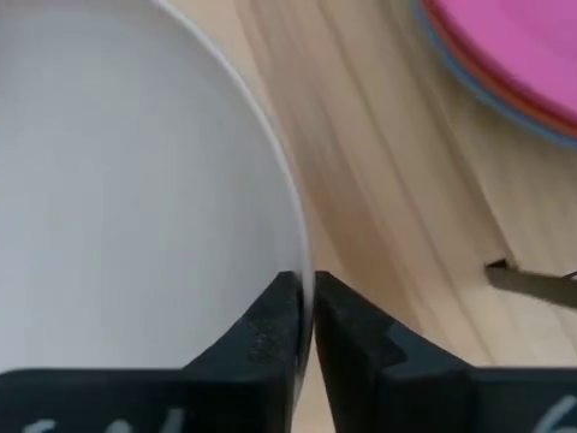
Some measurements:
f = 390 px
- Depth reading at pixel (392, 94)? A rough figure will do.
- 227 mm
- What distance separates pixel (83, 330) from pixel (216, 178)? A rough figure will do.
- 80 mm
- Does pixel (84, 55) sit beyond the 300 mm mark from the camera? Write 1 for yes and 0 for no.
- 0
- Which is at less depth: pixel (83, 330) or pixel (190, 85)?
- Pixel (190, 85)
